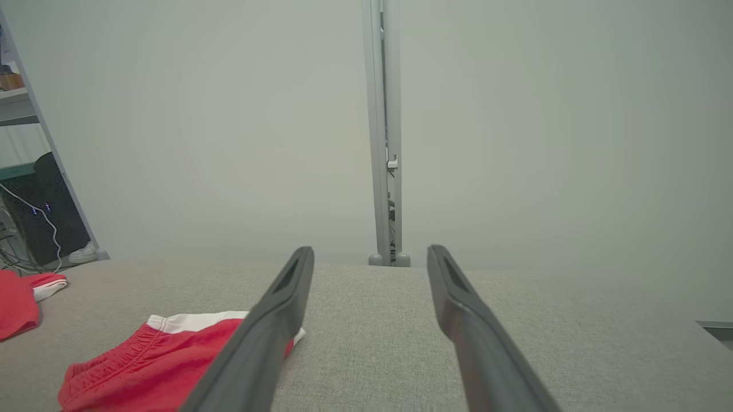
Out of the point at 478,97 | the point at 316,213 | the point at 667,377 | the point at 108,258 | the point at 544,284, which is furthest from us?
the point at 108,258

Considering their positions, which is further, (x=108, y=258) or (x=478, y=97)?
(x=108, y=258)

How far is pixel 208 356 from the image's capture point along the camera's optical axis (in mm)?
231

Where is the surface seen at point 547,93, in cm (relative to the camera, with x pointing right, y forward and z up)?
(37.0, 56.6, 27.2)

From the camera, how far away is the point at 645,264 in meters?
0.640

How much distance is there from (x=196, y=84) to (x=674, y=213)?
45.09 inches

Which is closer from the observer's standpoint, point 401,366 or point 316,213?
point 401,366

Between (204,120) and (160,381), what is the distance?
0.686 m

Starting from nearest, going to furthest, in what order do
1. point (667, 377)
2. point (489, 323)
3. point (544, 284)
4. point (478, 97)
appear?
point (489, 323) → point (667, 377) → point (544, 284) → point (478, 97)

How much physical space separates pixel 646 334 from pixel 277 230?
0.756 meters

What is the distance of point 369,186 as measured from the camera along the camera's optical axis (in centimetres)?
70.4

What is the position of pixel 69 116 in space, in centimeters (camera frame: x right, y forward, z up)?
(-86.2, 78.0, 32.0)

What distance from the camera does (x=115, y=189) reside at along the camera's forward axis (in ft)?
2.766

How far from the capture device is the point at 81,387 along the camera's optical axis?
20.4cm

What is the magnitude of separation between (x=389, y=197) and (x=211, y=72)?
52.5 cm

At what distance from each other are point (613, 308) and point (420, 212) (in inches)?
17.12

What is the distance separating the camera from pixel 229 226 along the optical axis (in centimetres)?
81.6

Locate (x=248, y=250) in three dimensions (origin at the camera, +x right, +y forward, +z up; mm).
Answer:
(-349, 835, -70)

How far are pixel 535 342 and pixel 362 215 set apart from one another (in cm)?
50.7

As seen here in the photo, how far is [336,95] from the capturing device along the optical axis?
0.643 metres

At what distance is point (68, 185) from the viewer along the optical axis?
0.869 metres

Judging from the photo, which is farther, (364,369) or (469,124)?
(469,124)

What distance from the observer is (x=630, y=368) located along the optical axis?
9.96 inches
